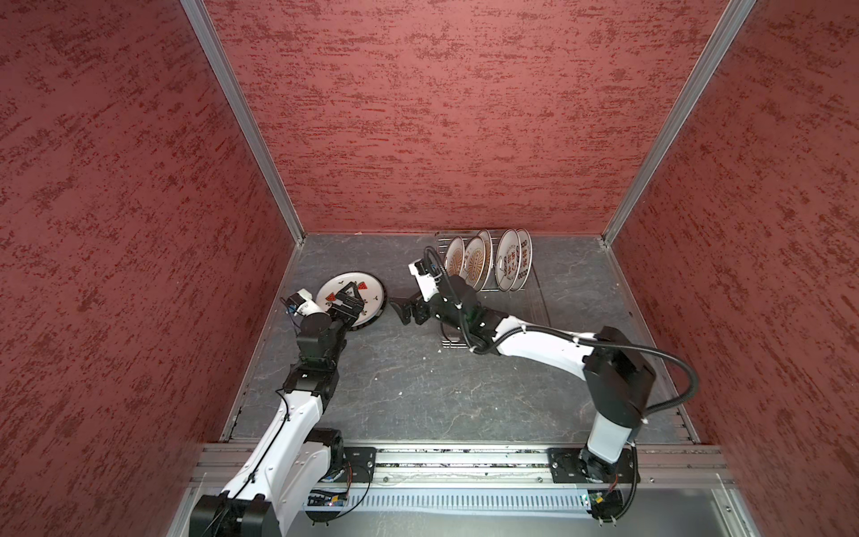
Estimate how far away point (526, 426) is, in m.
0.815
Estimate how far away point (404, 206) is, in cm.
117.6
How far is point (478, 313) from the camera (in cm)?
67.1
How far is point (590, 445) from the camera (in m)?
0.641
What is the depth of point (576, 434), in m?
0.805
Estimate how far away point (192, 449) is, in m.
0.737
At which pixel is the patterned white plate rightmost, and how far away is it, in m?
(526, 249), 1.012 m
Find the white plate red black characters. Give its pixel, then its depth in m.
(508, 261), 1.058 m
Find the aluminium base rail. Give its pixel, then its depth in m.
(397, 464), 0.765 m
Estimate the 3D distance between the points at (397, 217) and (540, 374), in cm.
72.4
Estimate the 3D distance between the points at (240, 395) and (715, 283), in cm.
128.3
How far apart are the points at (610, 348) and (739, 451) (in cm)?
52.6
